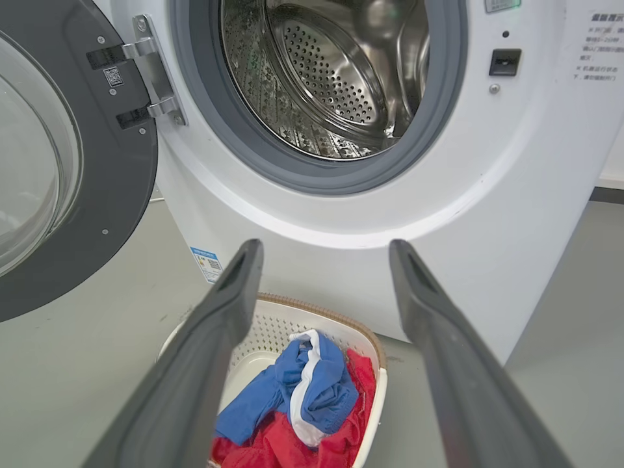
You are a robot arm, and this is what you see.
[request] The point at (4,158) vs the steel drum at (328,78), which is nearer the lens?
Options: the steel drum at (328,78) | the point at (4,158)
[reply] the point at (4,158)
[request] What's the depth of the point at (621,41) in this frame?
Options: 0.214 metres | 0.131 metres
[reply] 0.214 metres
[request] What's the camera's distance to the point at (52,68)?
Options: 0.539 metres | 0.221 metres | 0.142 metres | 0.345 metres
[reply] 0.345 metres
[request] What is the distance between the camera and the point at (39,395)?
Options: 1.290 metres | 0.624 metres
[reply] 0.624 metres
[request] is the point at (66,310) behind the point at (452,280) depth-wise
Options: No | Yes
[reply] Yes
